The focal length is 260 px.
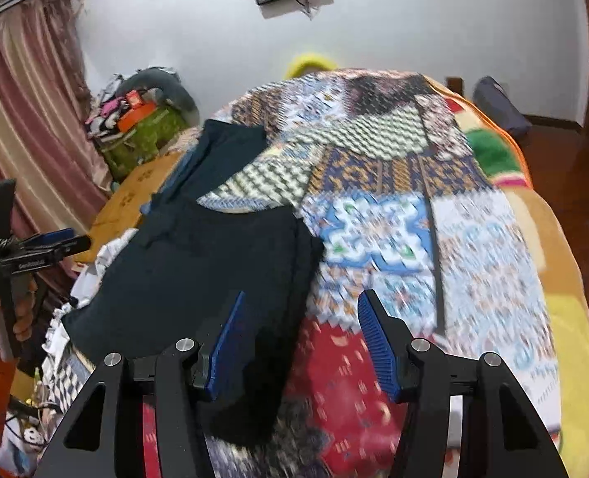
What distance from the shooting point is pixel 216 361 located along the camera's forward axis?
0.237 ft

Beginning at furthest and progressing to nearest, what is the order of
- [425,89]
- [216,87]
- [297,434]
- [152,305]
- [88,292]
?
[216,87], [88,292], [425,89], [152,305], [297,434]

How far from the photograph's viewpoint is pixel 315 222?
0.327m

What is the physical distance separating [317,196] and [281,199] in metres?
0.053

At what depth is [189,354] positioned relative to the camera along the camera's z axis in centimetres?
7.1

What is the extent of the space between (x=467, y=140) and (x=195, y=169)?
1.961 feet

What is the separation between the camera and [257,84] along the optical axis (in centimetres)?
143.0

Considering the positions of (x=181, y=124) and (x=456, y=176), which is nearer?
(x=456, y=176)

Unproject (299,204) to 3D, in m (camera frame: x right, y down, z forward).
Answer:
(0.007, -0.050, 0.370)

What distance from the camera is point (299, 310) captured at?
0.662 feet

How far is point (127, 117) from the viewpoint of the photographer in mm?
1236

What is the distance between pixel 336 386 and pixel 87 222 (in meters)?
1.871

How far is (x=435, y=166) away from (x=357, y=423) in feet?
1.190

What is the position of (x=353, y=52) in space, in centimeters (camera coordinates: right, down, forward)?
(33.5, -108.1, 117.0)

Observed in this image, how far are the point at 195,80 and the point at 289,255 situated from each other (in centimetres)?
178.1

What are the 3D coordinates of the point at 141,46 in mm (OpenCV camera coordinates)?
(-1124, -1381, 1194)

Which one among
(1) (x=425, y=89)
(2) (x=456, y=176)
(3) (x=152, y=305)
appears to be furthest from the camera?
(1) (x=425, y=89)

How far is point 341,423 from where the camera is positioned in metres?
0.141

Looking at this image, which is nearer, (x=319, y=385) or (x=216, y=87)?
(x=319, y=385)

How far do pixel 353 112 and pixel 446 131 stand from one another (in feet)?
0.910

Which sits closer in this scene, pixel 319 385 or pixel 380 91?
pixel 319 385

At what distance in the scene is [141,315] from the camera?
7.35 inches

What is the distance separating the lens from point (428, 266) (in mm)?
231
